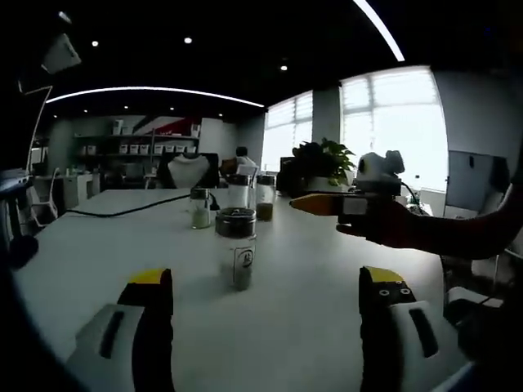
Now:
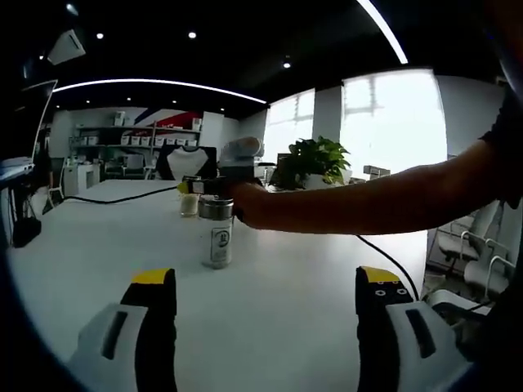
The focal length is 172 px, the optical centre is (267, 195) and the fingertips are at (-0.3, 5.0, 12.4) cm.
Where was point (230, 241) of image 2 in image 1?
[253, 260]
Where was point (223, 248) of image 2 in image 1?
[247, 269]
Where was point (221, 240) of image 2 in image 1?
[245, 260]
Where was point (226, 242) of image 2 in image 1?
[250, 261]
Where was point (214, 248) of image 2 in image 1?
[237, 269]
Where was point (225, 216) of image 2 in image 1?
[249, 234]
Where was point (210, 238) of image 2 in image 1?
[232, 259]
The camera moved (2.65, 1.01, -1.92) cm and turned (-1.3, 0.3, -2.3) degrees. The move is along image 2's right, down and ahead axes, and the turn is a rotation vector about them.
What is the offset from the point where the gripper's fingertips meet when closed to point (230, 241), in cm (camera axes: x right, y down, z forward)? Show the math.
In image 1: (253, 260)
Lens distortion: small
Corrected for the turn = (253, 260) rotated by (1.3, -0.3, 2.3) degrees = (250, 255)
Parallax in x = 250 - 230 = 20 px
Pixels from centre = 250 - 267 = -17 px
Depth = (focal length × move right - pixels from centre × move ahead) / parallax = (172 × 2.65 - (-17) × (-1.92)) / 20 = (455.8 - 32.64) / 20 = 423.16 / 20 = 21.2 cm
Right of the camera ≈ -4.7 cm
Down from the camera ≈ 5.9 cm
Offset = (right, down, depth) - fingertips = (-4.7, 5.9, 21.2) - (-0.3, 5.0, 12.4) = (-4.4, 0.9, 8.8) cm
Is that point where the fingertips would close? no
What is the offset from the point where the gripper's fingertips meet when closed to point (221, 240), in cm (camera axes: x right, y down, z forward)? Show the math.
In image 1: (245, 260)
Lens distortion: small
Corrected for the turn = (245, 260) rotated by (1.3, -0.3, 2.3) degrees = (242, 255)
Parallax in x = 242 - 221 = 21 px
Pixels from centre = 242 - 267 = -25 px
Depth = (focal length × move right - pixels from centre × move ahead) / parallax = (172 × 2.65 - (-25) × (-1.92)) / 21 = (455.8 - 48) / 21 = 407.8 / 21 = 19.4 cm
Right of the camera ≈ -5.4 cm
Down from the camera ≈ 5.3 cm
Offset = (right, down, depth) - fingertips = (-5.4, 5.3, 19.4) - (-0.3, 5.0, 12.4) = (-5.1, 0.3, 7.0) cm
Is that point where the fingertips would close? no
